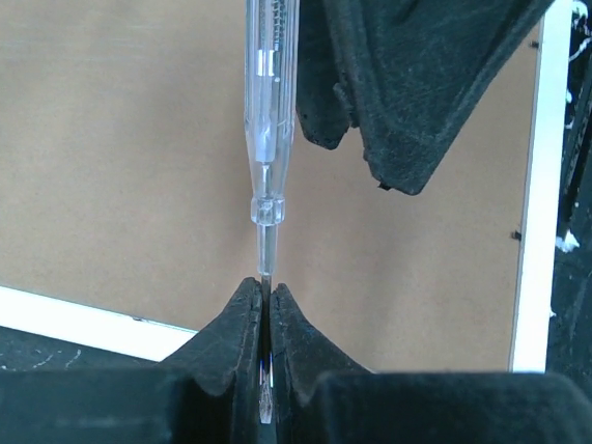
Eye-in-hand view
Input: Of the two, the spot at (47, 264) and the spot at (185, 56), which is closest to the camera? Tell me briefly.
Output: The spot at (47, 264), by the look of it.
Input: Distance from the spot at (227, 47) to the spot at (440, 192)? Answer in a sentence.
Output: I get 15.3 cm.
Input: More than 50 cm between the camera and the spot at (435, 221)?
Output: no
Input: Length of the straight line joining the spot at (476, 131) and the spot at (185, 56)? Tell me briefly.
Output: 18.0 cm or so.
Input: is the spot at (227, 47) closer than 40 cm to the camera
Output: yes
